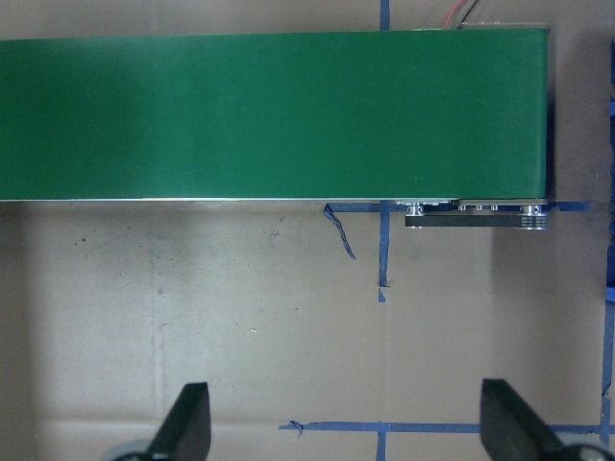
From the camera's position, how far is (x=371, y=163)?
405 mm

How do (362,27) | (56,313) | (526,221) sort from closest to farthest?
(526,221)
(362,27)
(56,313)

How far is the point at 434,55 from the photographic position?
39.8 centimetres

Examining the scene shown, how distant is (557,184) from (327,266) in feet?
0.840

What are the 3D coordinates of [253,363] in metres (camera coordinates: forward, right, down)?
(0.492, -0.062, 0.146)

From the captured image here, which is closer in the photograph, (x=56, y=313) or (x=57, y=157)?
(x=57, y=157)

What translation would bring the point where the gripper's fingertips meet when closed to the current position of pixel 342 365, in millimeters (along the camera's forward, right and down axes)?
(327, 24, 90)

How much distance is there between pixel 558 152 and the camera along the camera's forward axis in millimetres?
465

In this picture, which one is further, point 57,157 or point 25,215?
point 25,215

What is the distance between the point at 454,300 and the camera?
0.478 m

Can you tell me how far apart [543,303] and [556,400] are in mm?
107

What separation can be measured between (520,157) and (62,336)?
51.0cm

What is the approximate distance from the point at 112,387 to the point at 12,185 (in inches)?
9.47

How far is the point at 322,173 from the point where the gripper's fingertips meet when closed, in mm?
270

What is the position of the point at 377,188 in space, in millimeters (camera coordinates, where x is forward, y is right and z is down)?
(405, 61, -38)

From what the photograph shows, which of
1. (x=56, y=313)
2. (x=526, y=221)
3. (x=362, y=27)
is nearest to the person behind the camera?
(x=526, y=221)

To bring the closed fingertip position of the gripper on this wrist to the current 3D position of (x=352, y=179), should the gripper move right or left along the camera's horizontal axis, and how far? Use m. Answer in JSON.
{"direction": "right", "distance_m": 0.027}

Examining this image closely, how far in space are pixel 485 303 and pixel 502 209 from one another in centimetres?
12.0

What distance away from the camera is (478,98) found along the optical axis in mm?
398

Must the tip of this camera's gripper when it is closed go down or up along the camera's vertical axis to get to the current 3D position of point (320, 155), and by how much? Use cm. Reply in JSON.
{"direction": "up", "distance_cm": 12.6}

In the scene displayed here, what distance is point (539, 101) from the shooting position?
1.301ft

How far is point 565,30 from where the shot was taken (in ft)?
1.504

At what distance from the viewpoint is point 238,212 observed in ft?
1.587

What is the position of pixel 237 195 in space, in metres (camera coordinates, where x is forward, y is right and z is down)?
(0.410, -0.066, -0.032)

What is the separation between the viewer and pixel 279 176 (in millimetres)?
409

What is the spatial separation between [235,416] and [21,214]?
12.86 inches

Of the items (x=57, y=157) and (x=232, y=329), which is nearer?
(x=57, y=157)
